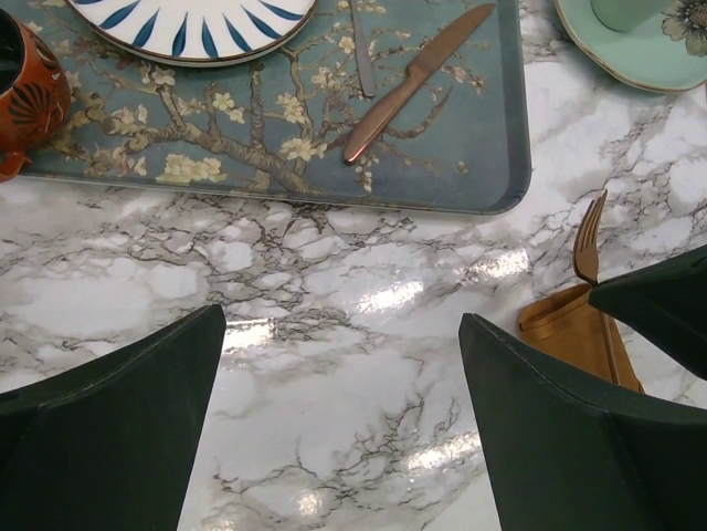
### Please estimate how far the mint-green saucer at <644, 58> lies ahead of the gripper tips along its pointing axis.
34.1 cm.

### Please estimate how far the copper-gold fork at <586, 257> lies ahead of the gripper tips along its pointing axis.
10.3 cm.

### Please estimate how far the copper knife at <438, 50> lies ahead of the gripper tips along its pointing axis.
29.9 cm.

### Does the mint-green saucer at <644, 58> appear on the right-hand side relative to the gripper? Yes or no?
Yes.

